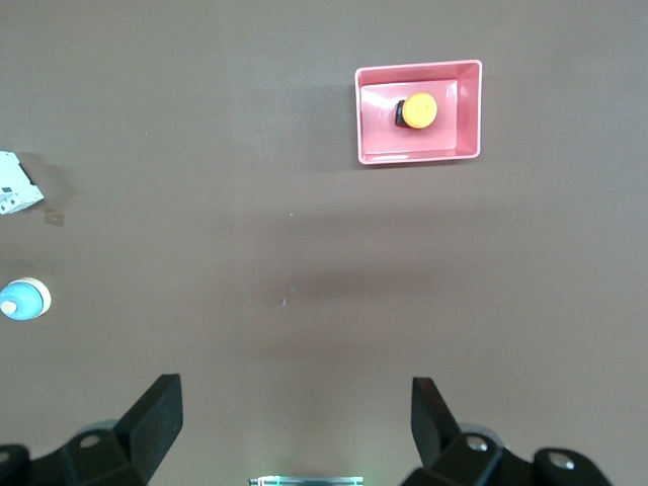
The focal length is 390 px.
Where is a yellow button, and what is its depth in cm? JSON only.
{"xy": [419, 108], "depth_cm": 44.2}
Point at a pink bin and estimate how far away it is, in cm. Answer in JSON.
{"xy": [453, 81], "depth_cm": 50.8}
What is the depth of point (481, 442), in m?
0.10
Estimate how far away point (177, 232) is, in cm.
56.9
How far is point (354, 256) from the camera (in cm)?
56.9
